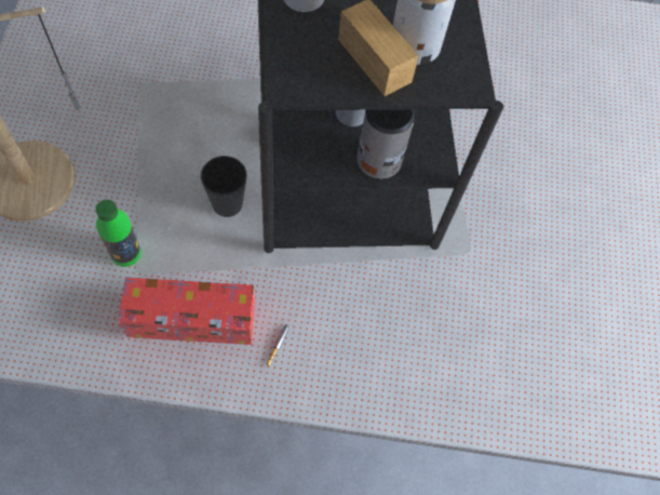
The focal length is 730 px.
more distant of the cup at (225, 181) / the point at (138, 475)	point at (138, 475)
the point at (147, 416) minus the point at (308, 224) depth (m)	0.78
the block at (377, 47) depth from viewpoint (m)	0.86
